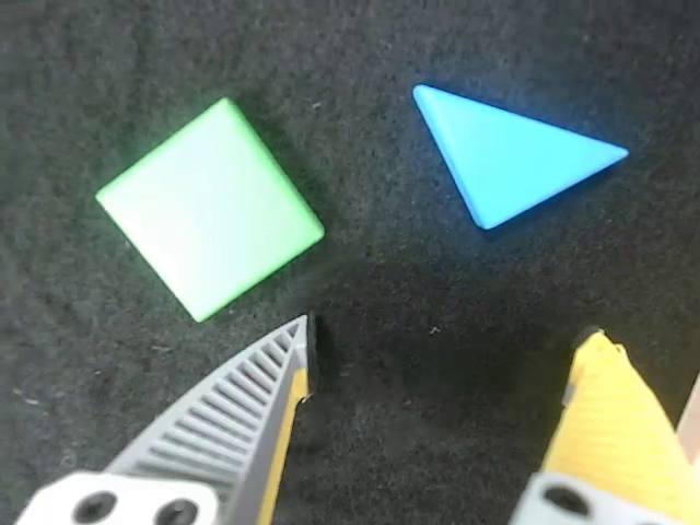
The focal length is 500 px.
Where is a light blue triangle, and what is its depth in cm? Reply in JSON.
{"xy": [509, 153], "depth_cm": 10.5}
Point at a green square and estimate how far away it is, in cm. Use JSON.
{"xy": [209, 209], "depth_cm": 10.6}
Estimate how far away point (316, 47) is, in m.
0.108
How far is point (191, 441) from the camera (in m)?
0.086
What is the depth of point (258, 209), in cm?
10.6
